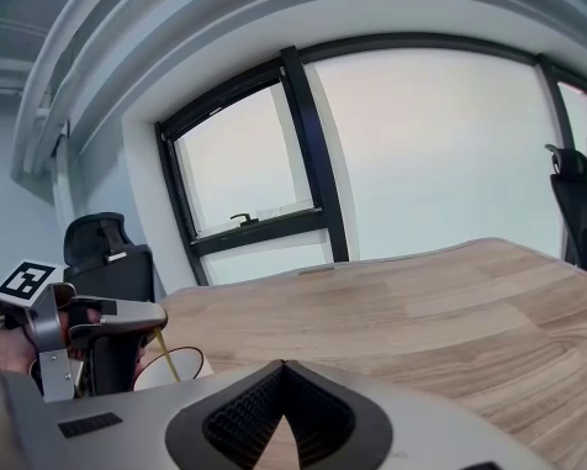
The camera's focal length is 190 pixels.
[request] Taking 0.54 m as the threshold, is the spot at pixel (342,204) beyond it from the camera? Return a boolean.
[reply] true
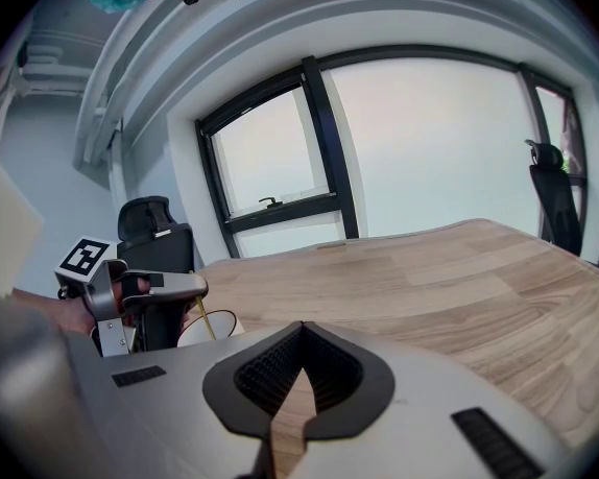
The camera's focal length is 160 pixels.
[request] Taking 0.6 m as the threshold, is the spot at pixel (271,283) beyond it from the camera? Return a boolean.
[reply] false
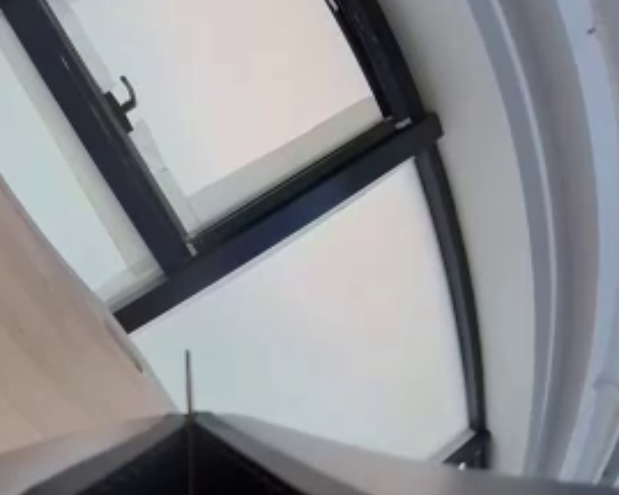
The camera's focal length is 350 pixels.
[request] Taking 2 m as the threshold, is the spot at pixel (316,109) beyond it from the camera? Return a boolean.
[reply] false
